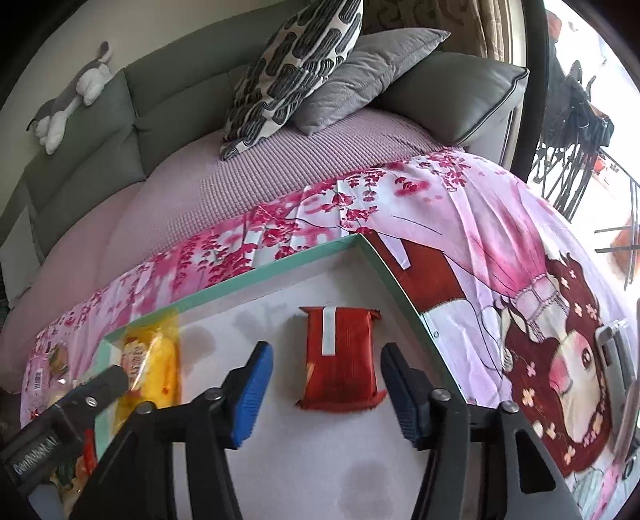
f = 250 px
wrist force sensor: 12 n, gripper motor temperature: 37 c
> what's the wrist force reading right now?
12 n
> Can you tell me which is farther away, the surface at x=154, y=215 or the yellow packet at x=149, y=367?
surface at x=154, y=215
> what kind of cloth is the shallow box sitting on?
a pink and white cloth with a cartoon girl and blossoms
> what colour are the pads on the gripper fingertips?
blue
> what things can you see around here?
snack packets, a shallow box, cushions, a sofa, a plush toy and a printed cloth
